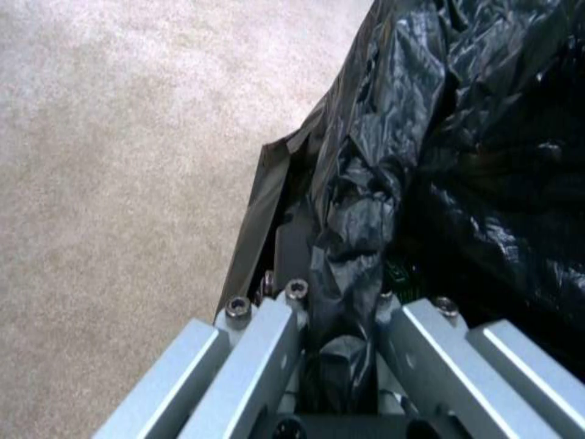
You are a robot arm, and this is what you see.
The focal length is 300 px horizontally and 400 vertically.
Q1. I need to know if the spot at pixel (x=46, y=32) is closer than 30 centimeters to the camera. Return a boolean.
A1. false

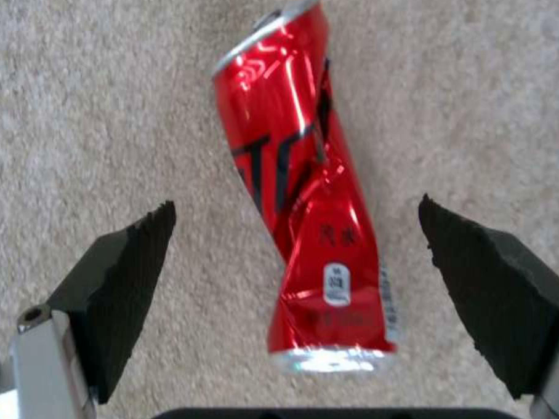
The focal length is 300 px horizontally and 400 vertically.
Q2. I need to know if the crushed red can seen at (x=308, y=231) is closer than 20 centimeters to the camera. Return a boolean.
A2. true

